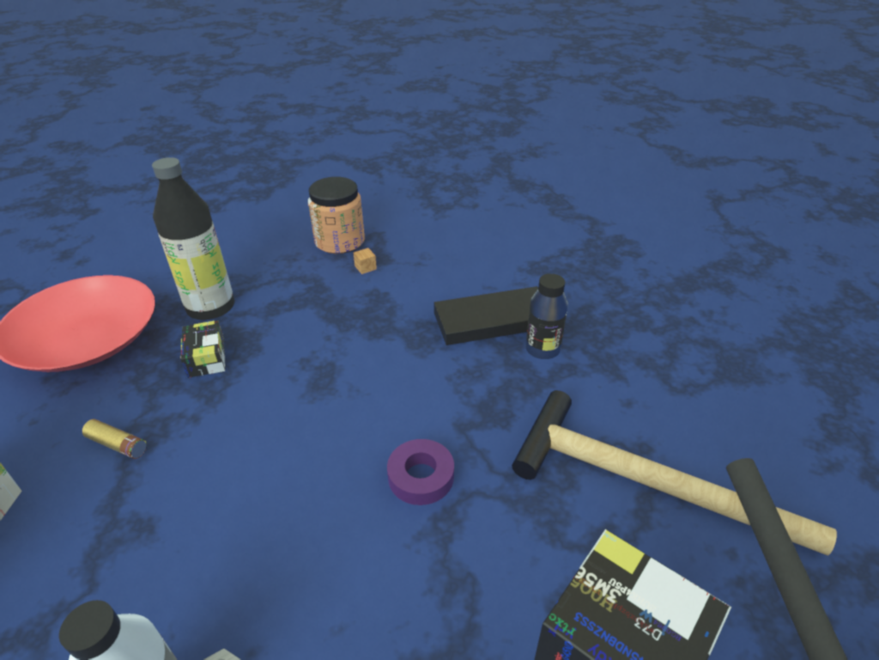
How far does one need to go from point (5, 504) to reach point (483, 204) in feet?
2.573

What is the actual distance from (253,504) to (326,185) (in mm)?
496

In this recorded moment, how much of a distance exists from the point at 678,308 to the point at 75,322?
81.2cm

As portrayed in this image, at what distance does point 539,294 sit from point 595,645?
460 millimetres

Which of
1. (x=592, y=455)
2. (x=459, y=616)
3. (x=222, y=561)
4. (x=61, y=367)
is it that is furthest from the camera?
(x=61, y=367)

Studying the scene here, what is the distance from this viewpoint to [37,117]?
137.9 cm

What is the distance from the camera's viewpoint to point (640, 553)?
0.337 metres

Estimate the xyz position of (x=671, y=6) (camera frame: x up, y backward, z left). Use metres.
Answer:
(1.132, -2.134, -0.814)

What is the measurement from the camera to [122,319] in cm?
81.7

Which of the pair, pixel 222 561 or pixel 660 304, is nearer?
pixel 222 561

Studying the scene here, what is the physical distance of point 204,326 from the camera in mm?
760

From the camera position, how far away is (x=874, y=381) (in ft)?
2.377

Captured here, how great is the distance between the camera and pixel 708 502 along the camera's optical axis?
1.900ft

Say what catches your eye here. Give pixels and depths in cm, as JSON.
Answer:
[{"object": "cube", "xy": [365, 260], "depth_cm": 89.0}, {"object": "jar", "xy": [336, 215], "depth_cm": 89.3}]

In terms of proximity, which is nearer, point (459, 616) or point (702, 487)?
point (459, 616)

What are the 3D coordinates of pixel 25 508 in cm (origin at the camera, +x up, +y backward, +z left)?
(-17.5, -59.9, 40.7)

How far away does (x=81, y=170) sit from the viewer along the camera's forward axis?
3.839 ft

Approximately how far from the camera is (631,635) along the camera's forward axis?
0.996 ft
